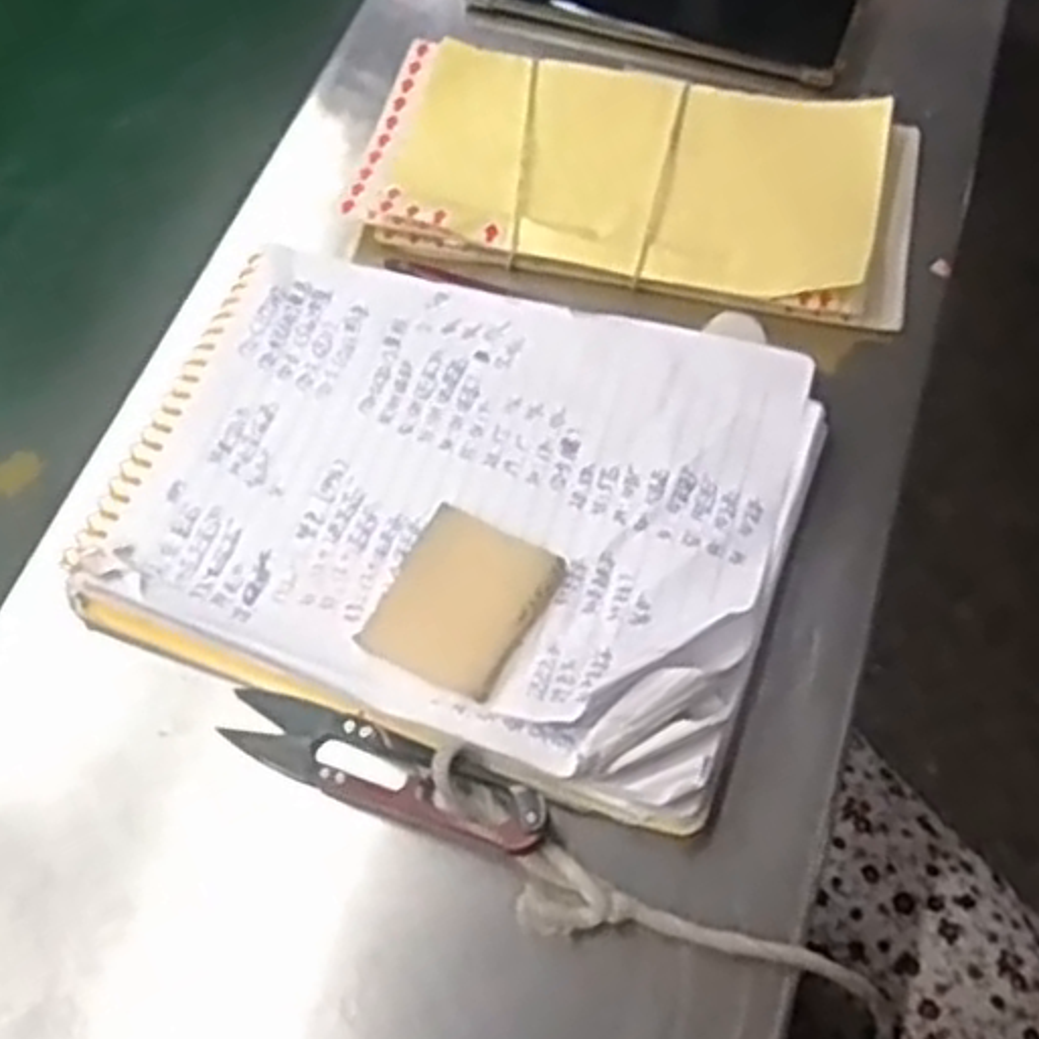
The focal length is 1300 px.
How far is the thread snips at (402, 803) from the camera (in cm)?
38.3
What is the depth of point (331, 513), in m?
0.417
